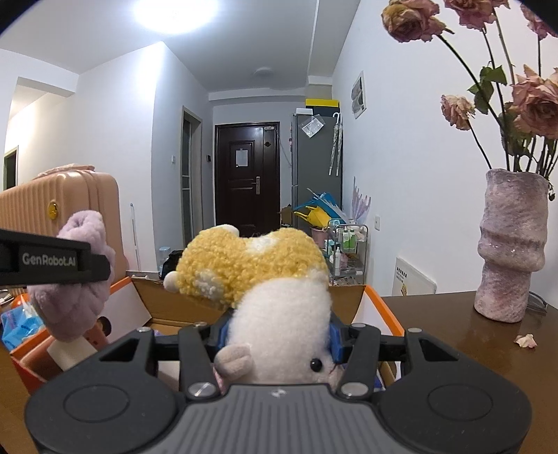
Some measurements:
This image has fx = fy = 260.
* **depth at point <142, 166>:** 234 centimetres
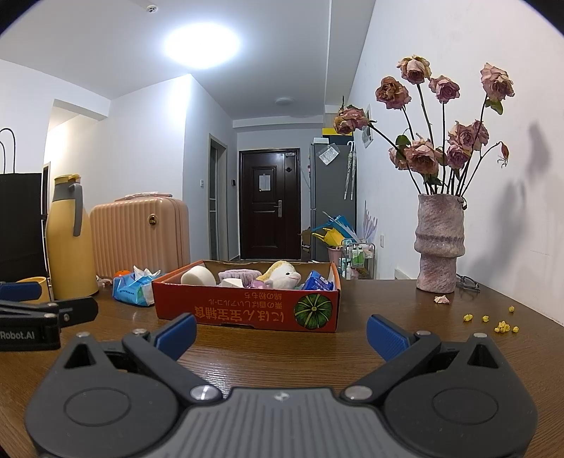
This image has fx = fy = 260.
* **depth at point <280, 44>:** 214 centimetres
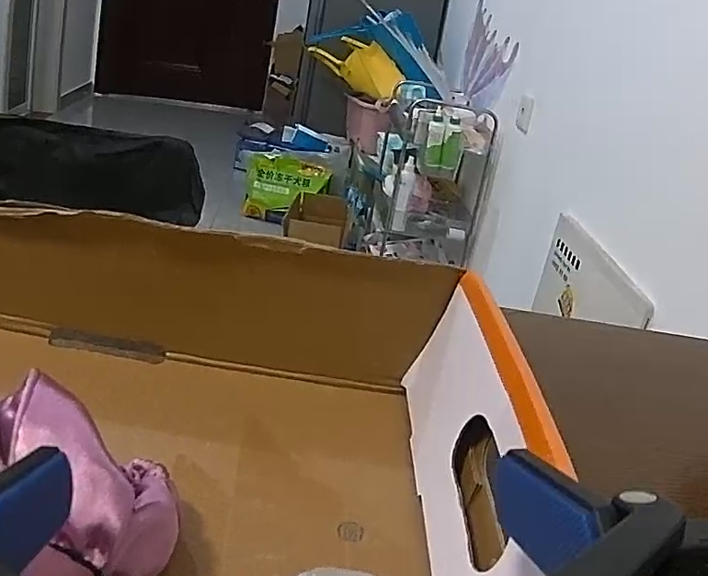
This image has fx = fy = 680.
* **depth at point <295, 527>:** 24 centimetres
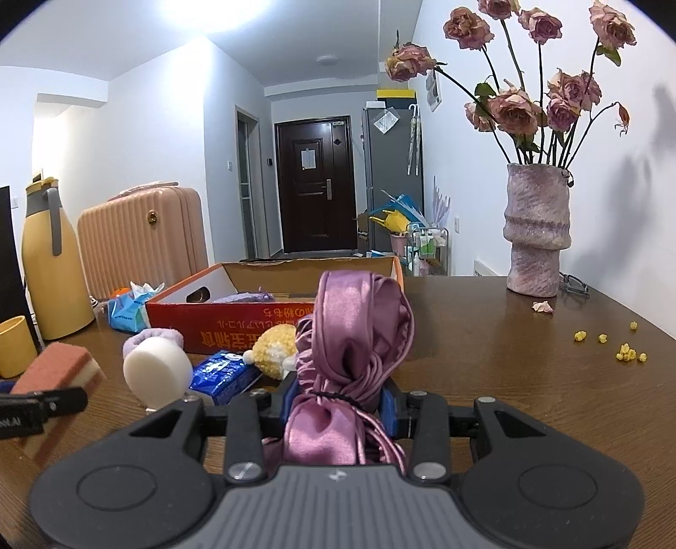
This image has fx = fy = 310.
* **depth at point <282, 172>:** 466 centimetres
